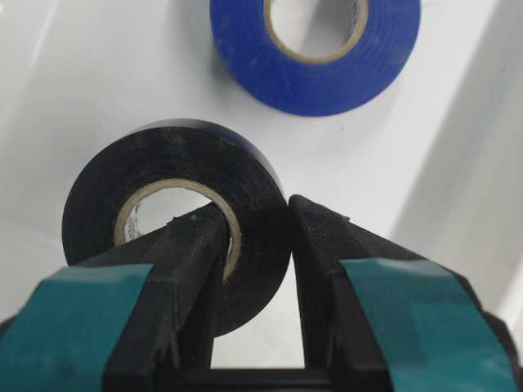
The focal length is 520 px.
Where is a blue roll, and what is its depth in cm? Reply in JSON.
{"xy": [295, 83], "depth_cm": 19.1}
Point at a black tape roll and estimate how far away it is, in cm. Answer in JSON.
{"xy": [197, 155], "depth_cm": 12.9}
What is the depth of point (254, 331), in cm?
22.0
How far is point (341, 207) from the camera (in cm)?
21.7
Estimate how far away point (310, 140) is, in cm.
21.4
